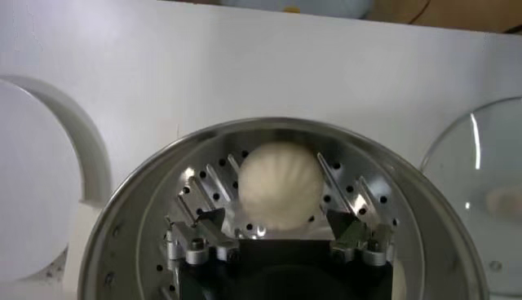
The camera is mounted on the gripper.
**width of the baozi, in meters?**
0.072

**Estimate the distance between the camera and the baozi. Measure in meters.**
0.207

